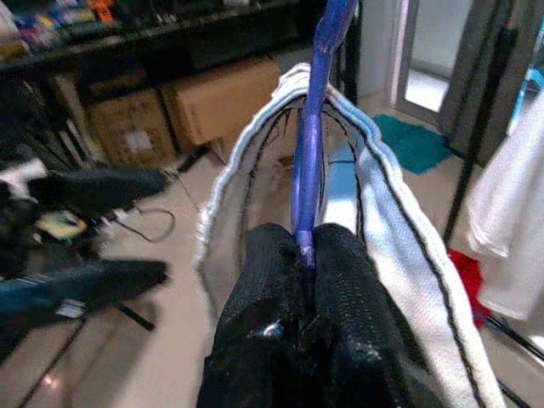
pixel column 468, row 31 range from camera	108.3 cm
line length pixel column 32, row 30 to pixel column 468, row 31	135.5 cm
greater camera distance (pixel column 202, row 124, pixel column 157, row 386)	pixel column 202, row 124
excess range of pixel column 32, row 30 relative to pixel column 223, row 190	88.9 cm
pixel column 488, row 175 z-depth	53.5 cm
depth of pixel column 63, row 390	85.9 cm
